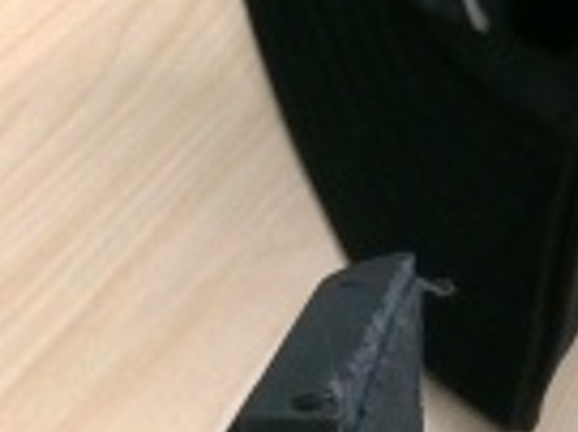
How much distance separates the camera from the point at (74, 361)? No need to be exact. Don't use digits.
Answer:
twenty-eight centimetres
Which one is deeper in the image, the point at (233, 369) or the point at (224, 6)?
Answer:
the point at (224, 6)
Tell me the distance between the camera and the point at (181, 322). No need to be exact. Don't use digits.
Answer:
twenty-eight centimetres
Compute the depth of the point at (271, 254) in camera coordinates. No need to be exact. Don't use digits.
Answer:
thirty centimetres
